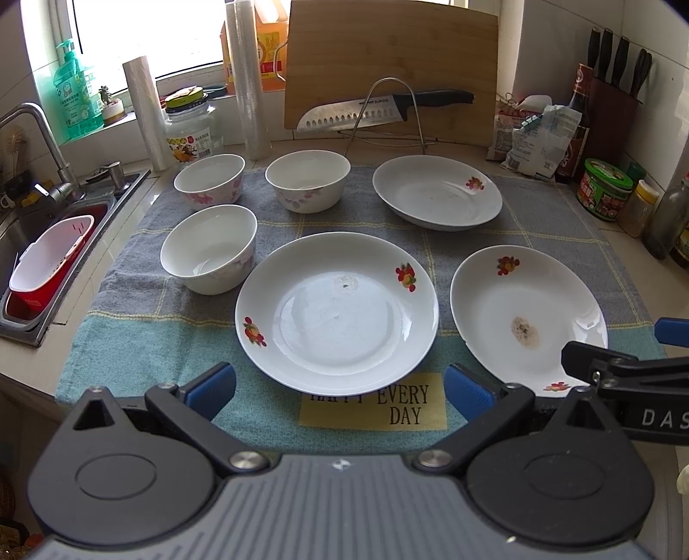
closer: pixel (x=336, y=285) or pixel (x=283, y=212) ... pixel (x=336, y=285)
pixel (x=433, y=280) camera distance ... 32.6 centimeters
pixel (x=385, y=514) camera range ... 4.4 centimeters
camera-to-pixel (x=89, y=272) distance ... 35.4 centimeters
pixel (x=239, y=203) z distance from camera ... 41.9 centimeters
estimated 3D distance, pixel (x=283, y=212) to pixel (x=239, y=203) ... 6.9 centimeters
pixel (x=113, y=165) z-depth ... 46.5 centimeters
